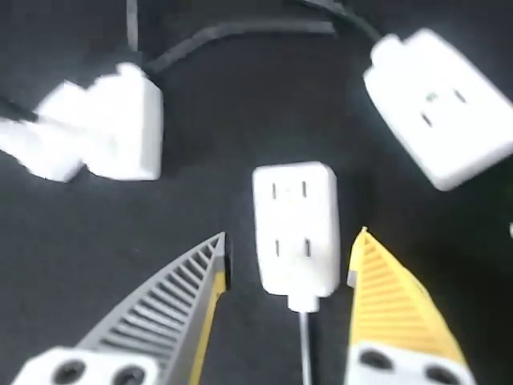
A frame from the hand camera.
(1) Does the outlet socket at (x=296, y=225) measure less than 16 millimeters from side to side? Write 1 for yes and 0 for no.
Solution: 0
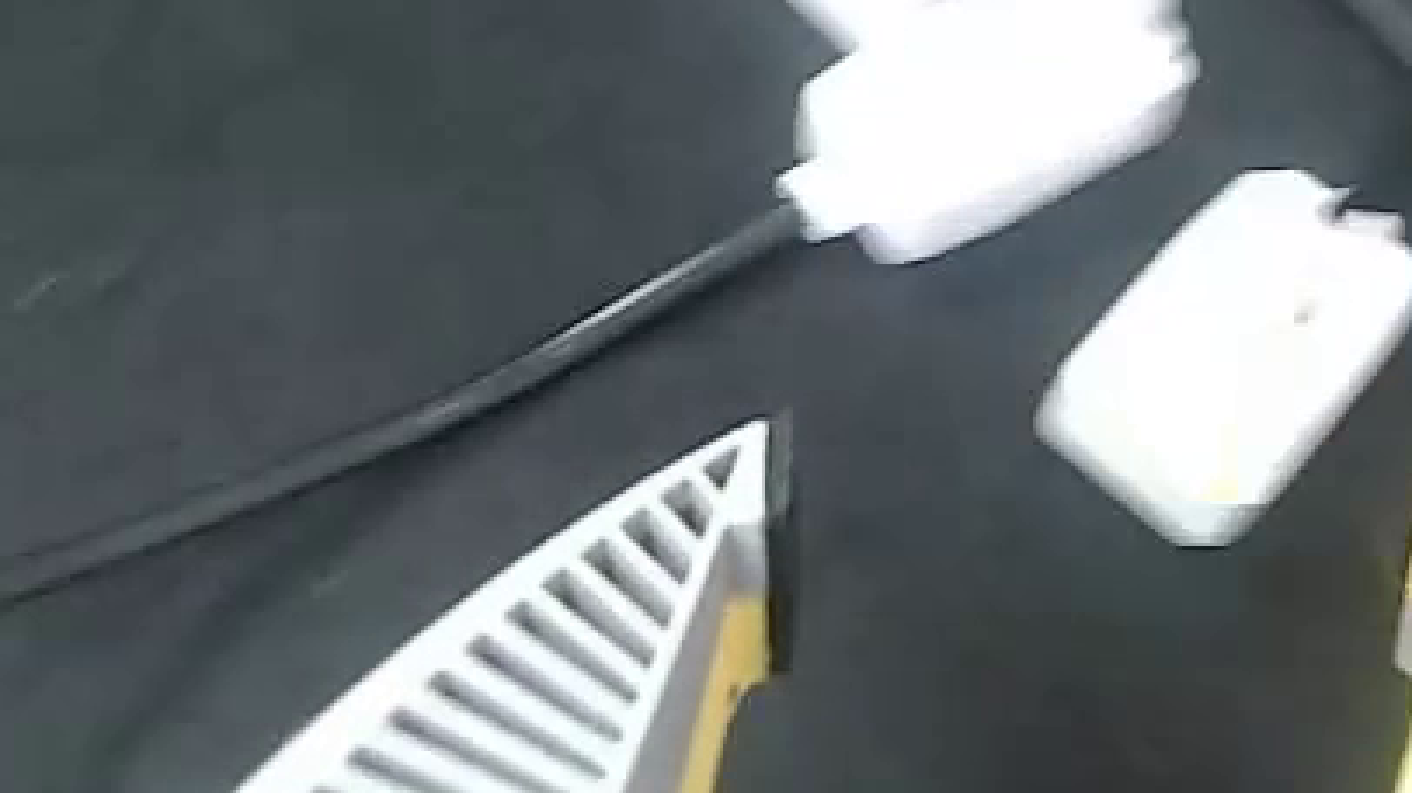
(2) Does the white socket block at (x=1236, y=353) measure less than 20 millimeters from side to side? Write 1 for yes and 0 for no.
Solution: 0
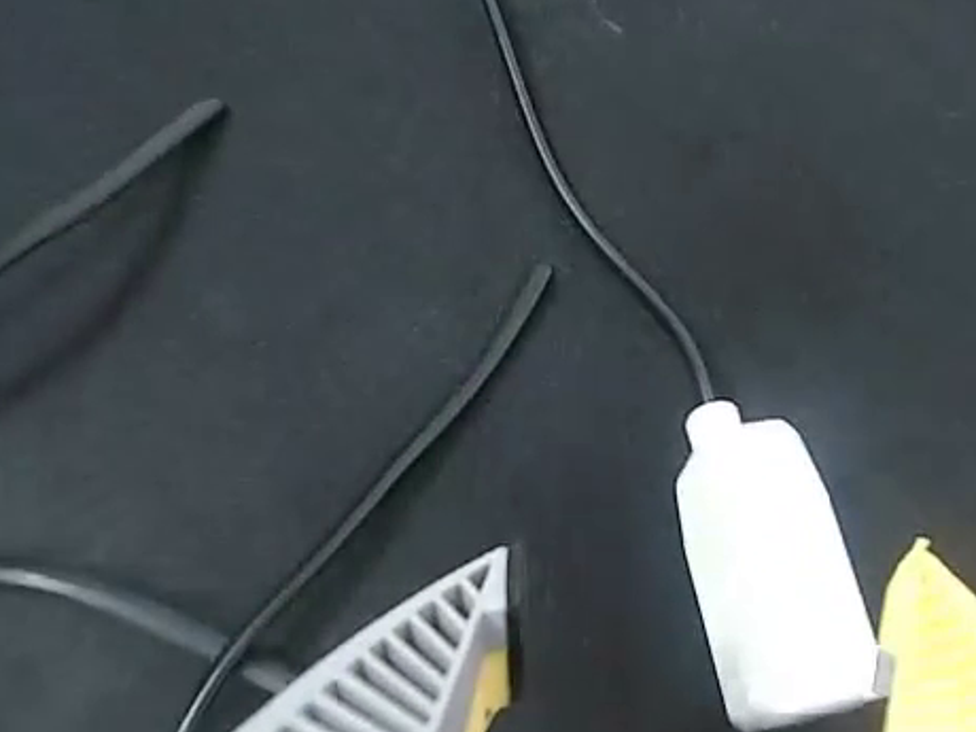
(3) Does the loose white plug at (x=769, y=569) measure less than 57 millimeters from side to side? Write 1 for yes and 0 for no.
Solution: 1
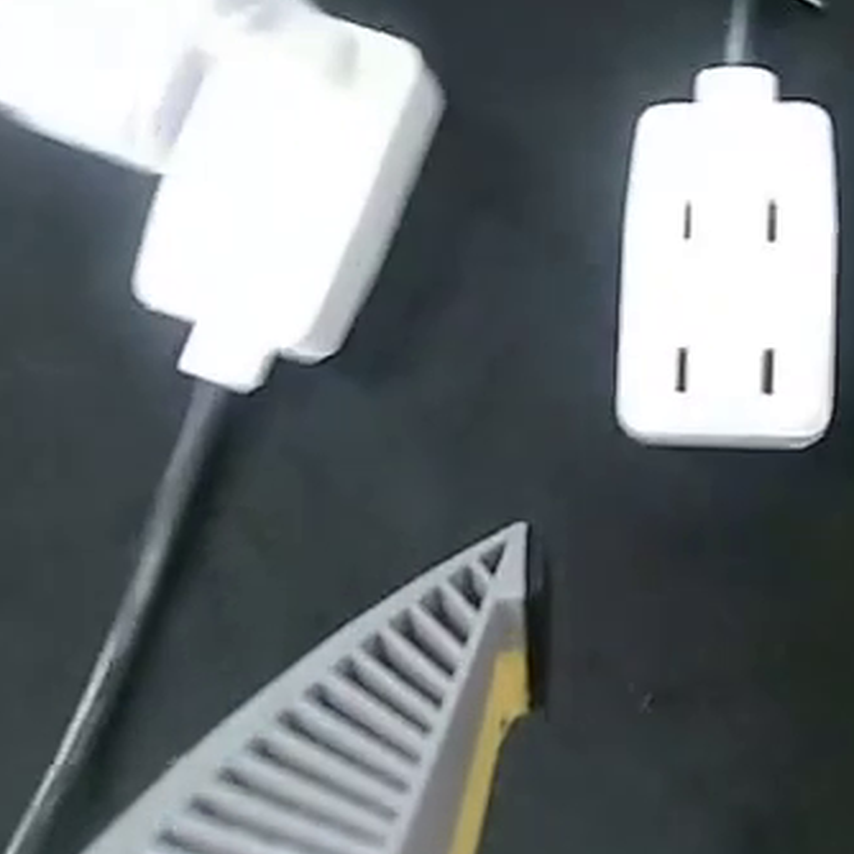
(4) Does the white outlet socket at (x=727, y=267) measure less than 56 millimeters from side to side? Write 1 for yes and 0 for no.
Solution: 1
